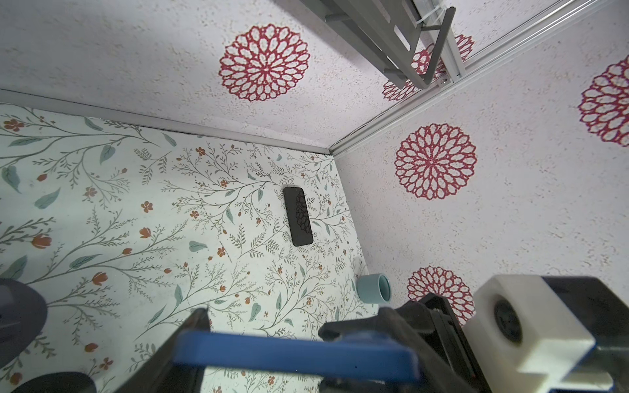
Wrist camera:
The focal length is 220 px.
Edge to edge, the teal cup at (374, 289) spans 9.8 centimeters.
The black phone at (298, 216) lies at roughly 56.3 centimeters from the camera.
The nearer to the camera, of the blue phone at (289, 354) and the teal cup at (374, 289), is the blue phone.
